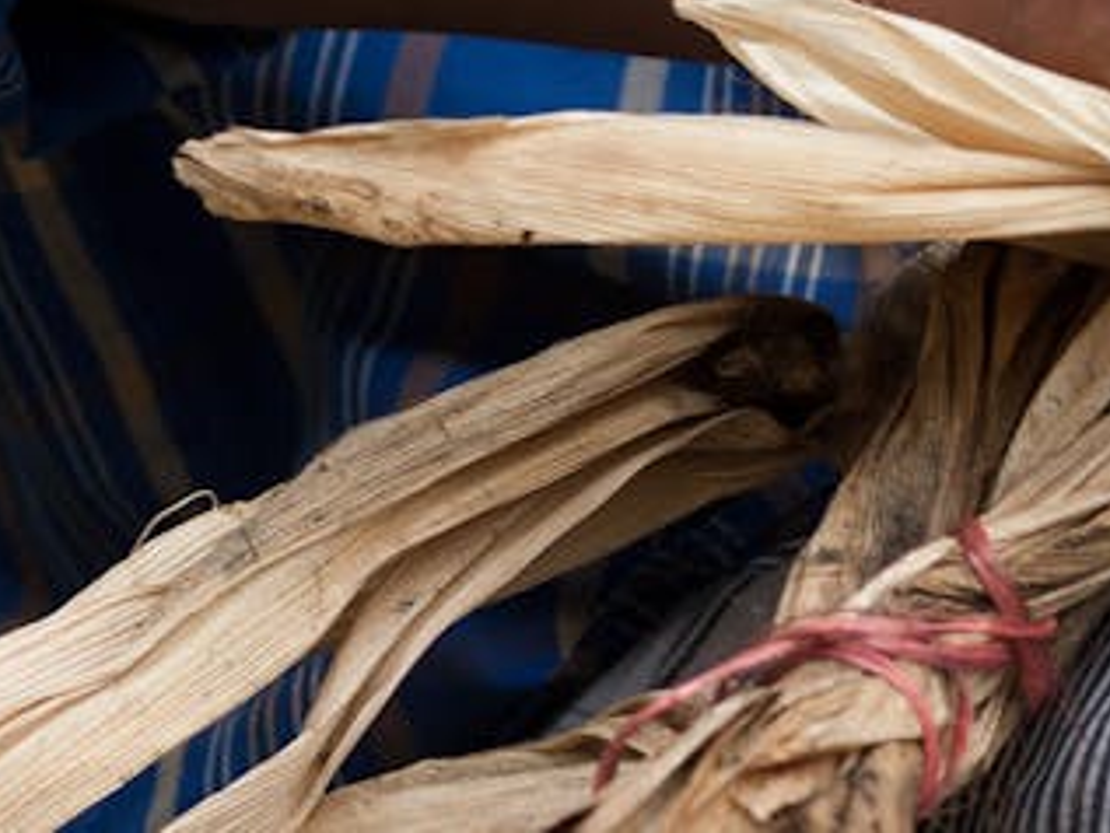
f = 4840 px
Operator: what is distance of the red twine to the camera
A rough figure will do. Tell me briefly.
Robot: About 824 millimeters from the camera.
